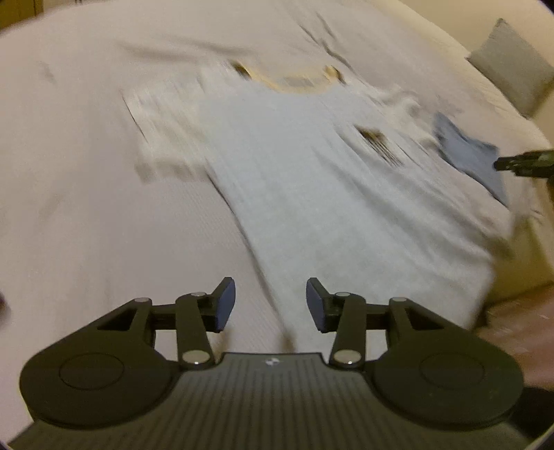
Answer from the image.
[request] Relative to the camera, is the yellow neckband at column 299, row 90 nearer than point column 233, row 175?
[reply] no
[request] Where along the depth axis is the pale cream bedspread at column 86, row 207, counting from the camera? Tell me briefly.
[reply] Its depth is about 22.3 centimetres.
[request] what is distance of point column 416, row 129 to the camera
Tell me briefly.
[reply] I'd say 49.7 centimetres.
